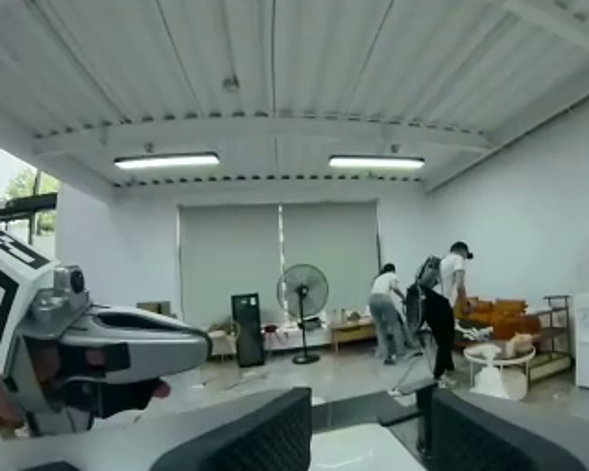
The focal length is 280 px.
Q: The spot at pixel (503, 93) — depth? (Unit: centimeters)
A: 206.8 centimeters.
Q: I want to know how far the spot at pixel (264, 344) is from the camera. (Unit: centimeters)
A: 436.0 centimeters.
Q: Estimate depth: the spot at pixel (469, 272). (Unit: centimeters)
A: 357.3 centimeters.
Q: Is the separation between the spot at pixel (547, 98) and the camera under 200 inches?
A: Yep.
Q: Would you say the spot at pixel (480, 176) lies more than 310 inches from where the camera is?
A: Nope.
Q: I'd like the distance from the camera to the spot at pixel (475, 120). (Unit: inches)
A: 104.3 inches.
